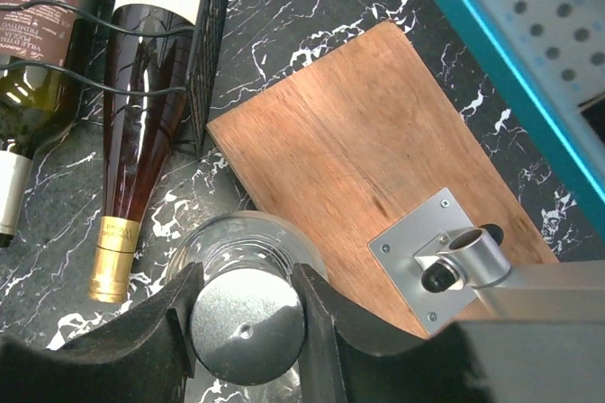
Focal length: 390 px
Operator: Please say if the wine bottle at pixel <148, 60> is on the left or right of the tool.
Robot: left
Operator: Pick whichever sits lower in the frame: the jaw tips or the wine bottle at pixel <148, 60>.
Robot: the jaw tips
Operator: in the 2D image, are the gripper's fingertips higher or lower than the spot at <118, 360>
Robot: higher
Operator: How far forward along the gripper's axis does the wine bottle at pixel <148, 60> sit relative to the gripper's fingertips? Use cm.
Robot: 20.0
